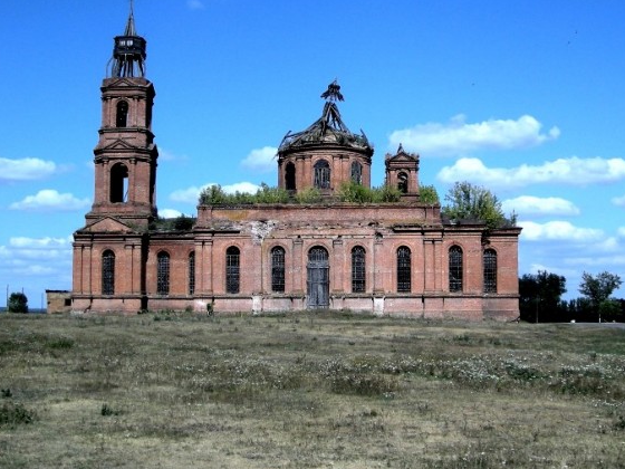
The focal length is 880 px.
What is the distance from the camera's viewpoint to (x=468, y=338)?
36.2 meters

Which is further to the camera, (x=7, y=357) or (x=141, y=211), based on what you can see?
(x=141, y=211)

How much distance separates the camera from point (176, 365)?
2524 centimetres

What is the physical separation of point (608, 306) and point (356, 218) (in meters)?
35.2

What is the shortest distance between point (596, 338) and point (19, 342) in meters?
25.0

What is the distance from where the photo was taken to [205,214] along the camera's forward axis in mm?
55605

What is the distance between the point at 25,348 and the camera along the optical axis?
92.0 ft

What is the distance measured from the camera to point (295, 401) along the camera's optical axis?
771 inches

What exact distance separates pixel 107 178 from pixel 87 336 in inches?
1097

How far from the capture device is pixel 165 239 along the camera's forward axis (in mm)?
59025

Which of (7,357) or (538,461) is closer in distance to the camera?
(538,461)

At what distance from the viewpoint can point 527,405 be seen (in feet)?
64.7

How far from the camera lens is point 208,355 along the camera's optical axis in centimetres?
2810

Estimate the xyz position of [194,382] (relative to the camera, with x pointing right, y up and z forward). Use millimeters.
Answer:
(-2912, -3654, 21936)

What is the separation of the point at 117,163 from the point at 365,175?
57.9 feet

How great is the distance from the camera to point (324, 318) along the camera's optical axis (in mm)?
46242

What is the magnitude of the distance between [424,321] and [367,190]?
13.2 m

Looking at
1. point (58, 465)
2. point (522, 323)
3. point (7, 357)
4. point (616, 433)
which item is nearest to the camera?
point (58, 465)

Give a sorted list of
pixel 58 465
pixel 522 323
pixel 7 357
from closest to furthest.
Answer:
pixel 58 465 < pixel 7 357 < pixel 522 323

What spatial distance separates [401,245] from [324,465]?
41849 mm

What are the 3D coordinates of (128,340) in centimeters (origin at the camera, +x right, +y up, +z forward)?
(-679, -389, 3277)

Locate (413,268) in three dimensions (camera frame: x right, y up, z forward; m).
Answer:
(6.36, -2.14, 55.13)
